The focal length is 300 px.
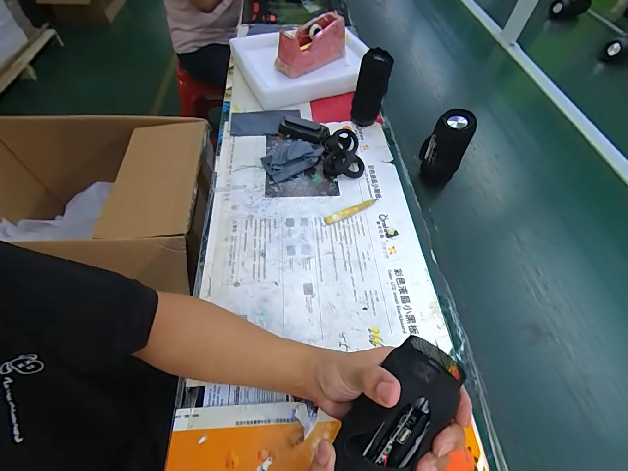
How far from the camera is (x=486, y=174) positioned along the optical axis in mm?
674

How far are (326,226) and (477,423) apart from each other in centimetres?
35.4

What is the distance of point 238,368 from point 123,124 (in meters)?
0.769

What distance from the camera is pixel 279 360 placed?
1.112ft

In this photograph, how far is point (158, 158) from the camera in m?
0.877

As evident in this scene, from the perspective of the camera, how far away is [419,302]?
0.468 meters

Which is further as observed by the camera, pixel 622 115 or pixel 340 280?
pixel 622 115

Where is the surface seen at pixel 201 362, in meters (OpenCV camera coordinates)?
(-0.135, 0.152, 0.357)

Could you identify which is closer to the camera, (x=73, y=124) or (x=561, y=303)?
(x=561, y=303)

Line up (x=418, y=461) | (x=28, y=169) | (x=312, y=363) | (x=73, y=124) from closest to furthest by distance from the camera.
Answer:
(x=418, y=461) → (x=312, y=363) → (x=73, y=124) → (x=28, y=169)

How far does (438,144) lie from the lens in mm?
554

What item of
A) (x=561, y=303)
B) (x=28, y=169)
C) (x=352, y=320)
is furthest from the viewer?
(x=28, y=169)

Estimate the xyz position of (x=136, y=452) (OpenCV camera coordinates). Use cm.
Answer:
(-23.0, 28.2, 38.7)

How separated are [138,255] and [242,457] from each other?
39.9cm

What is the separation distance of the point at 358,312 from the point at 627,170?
0.741m

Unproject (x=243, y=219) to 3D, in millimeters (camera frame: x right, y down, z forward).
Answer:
(-129, -29, 544)

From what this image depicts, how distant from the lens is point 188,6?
1131 mm

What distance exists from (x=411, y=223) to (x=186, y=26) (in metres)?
1.285

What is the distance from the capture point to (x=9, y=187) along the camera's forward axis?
941 mm

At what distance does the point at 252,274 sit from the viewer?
48.0 cm

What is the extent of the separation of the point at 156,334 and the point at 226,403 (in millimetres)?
126

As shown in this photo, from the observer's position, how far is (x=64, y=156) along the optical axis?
2.938ft

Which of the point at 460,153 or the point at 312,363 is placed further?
the point at 460,153
